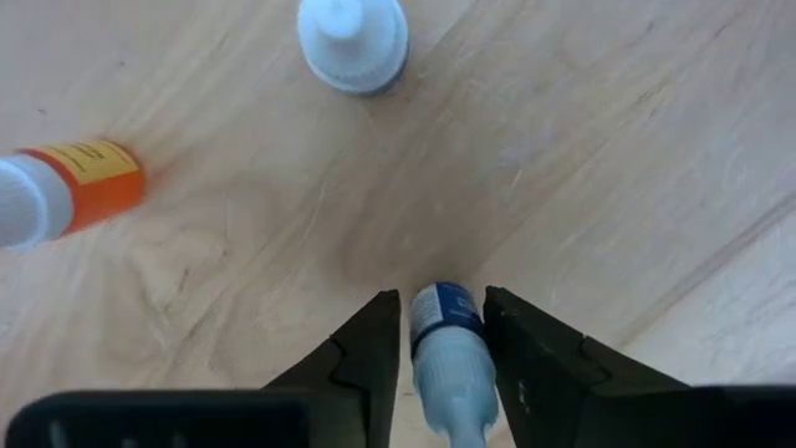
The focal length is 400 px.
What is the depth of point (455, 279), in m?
0.115
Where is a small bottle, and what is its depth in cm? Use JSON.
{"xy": [70, 184], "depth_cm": 8.4}
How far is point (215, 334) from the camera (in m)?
0.121
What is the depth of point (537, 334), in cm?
7.5
